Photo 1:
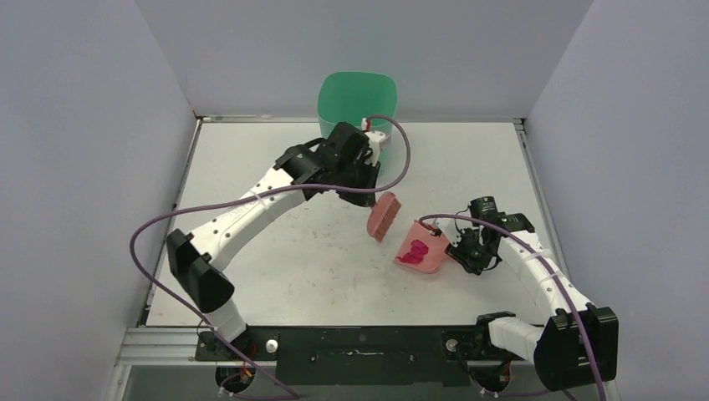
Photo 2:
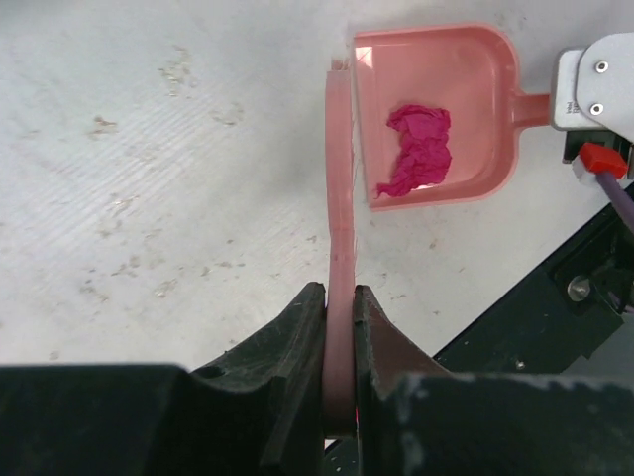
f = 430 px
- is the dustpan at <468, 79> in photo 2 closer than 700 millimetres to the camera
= yes
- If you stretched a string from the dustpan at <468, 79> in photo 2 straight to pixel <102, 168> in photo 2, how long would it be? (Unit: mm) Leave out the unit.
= 306
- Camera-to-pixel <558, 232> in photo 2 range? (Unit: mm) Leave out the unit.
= 433
